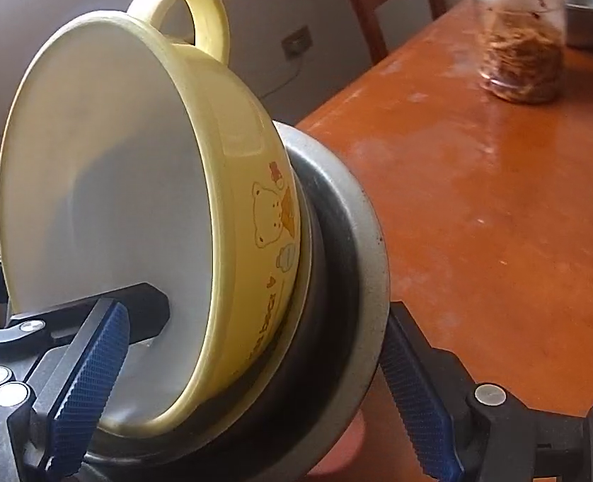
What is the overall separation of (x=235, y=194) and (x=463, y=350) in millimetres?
211

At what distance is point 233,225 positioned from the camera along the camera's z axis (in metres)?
0.081

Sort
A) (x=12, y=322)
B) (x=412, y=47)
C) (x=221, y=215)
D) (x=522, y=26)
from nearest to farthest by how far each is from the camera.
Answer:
1. (x=221, y=215)
2. (x=12, y=322)
3. (x=522, y=26)
4. (x=412, y=47)

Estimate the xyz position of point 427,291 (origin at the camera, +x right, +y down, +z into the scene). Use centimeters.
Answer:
(8.6, 3.4, 27.7)

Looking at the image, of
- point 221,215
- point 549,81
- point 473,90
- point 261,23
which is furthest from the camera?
point 261,23

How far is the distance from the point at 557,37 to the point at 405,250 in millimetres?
254

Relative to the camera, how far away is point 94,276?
0.490 ft

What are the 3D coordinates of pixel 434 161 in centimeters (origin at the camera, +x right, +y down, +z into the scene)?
(11.8, -6.5, 35.5)

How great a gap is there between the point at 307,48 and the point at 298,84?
12.0 cm

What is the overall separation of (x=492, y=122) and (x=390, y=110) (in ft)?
0.345

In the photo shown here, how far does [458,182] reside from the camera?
0.332m

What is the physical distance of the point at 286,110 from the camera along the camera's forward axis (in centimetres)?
133.6

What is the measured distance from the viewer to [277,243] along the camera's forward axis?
96mm

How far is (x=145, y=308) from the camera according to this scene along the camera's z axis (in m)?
0.135

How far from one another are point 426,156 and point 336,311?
0.281 metres

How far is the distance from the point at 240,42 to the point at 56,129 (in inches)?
43.14

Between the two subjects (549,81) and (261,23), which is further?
(261,23)

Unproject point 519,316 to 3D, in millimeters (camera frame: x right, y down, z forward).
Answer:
(139, 50, 245)

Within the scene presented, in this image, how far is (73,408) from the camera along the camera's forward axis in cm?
7.8

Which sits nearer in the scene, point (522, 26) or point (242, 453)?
point (242, 453)

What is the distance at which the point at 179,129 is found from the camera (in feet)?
0.424

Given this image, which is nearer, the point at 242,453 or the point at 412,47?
the point at 242,453

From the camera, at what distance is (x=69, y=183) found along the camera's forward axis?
14.5cm
